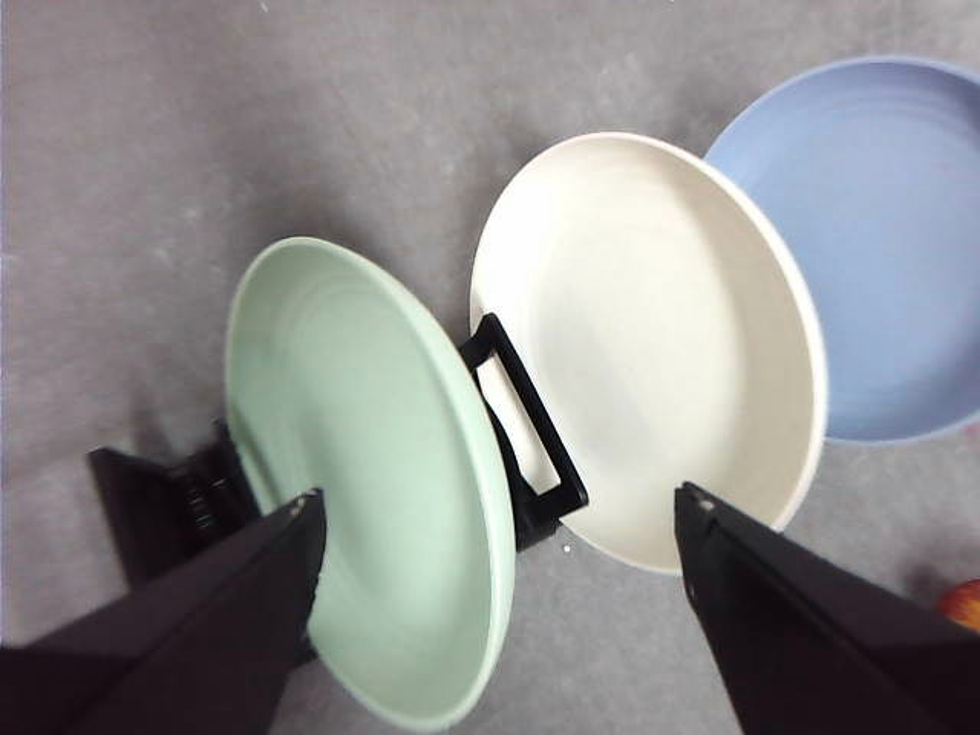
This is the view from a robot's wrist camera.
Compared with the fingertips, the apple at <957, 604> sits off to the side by 26.3 cm to the right.
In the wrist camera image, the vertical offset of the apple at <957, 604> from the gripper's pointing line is 19.7 cm down.
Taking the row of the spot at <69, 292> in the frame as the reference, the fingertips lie below it.
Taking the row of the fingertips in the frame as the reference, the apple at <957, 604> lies below it.
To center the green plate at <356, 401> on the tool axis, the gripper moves 6.4 cm to the left and 5.0 cm down.
